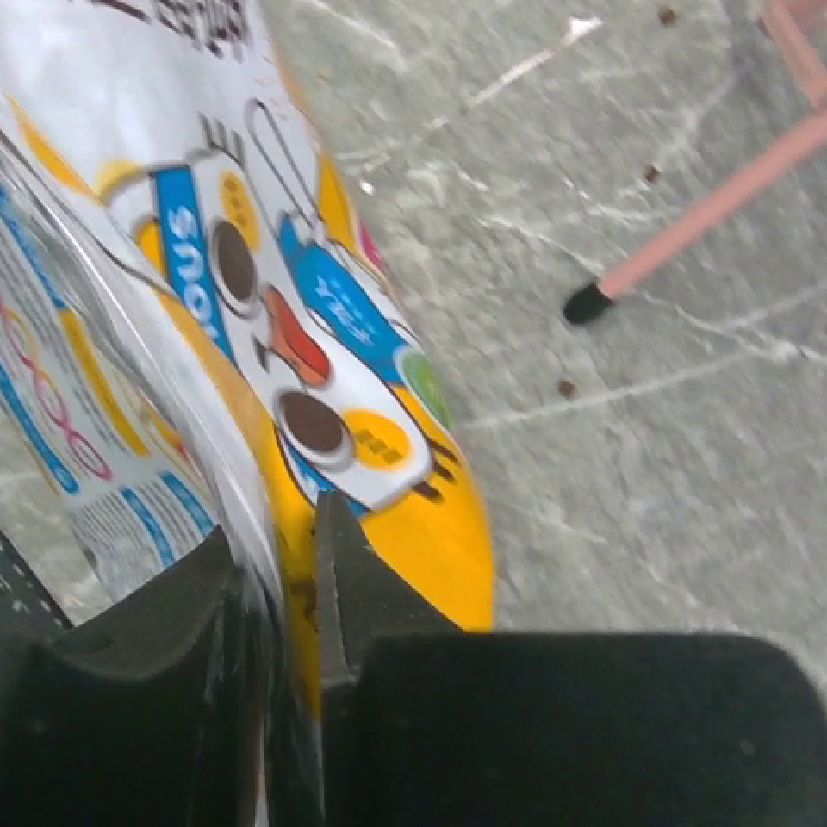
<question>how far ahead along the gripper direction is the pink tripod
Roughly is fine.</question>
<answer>214 millimetres</answer>
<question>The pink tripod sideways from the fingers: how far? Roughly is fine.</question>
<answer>Right: 211 millimetres</answer>
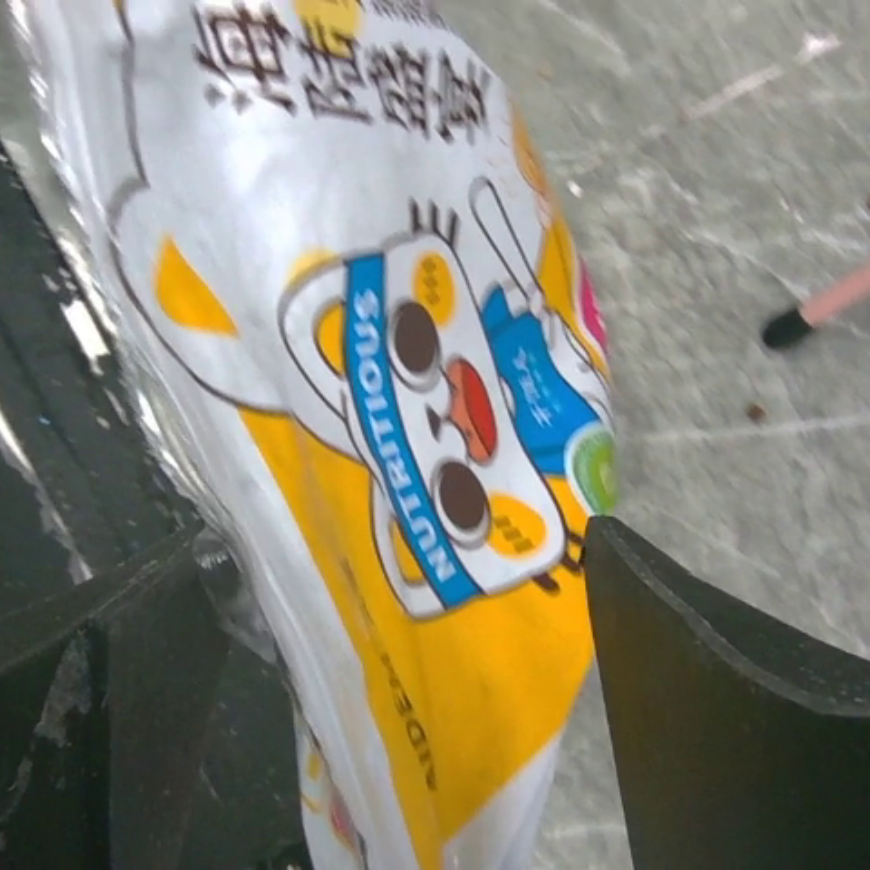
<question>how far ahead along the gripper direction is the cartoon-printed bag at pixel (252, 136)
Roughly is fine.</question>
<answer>79 millimetres</answer>
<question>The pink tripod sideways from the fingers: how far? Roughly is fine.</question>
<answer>Right: 196 millimetres</answer>
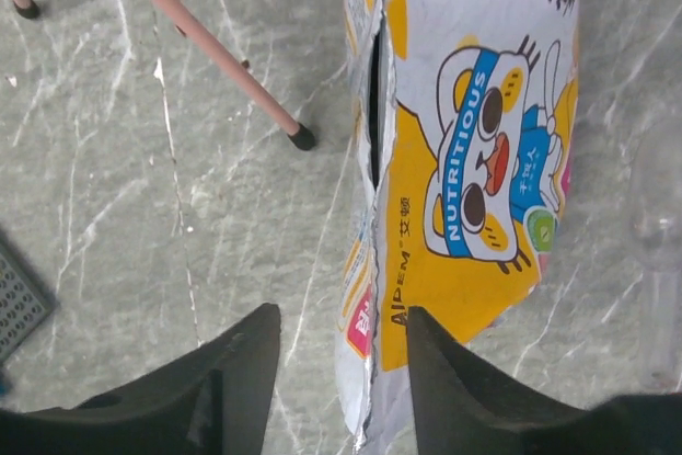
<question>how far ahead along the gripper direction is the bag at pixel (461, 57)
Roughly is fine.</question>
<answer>117 millimetres</answer>
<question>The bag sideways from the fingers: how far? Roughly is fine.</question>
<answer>Right: 50 millimetres</answer>
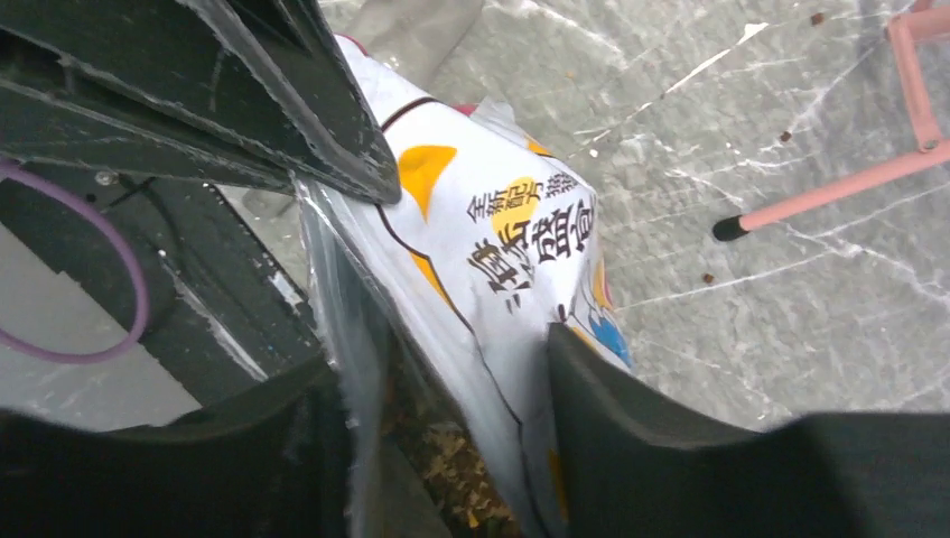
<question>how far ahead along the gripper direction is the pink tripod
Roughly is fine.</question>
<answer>280 millimetres</answer>
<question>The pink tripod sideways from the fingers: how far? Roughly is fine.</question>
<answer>Right: 324 millimetres</answer>
